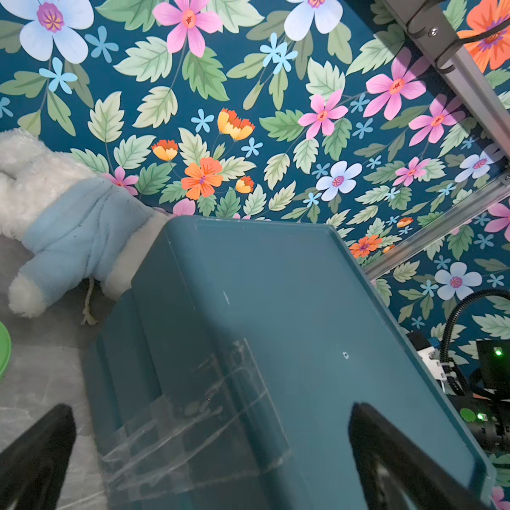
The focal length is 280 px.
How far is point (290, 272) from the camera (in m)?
0.191
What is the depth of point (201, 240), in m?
0.159
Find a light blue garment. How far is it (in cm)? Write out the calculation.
Pixel: (76, 238)
Endpoints: (40, 289), (116, 186)
Size in the image = √((116 − 40)² + (289 − 186)²) = 128 px
True size ≈ 12.8 cm
Distance from the camera = focal length × true size ÷ size in the image = 280 × 12.8 ÷ 128 = 28.0 cm
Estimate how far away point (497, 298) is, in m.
0.611
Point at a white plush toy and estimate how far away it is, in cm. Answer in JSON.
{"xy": [40, 199], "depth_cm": 28.9}
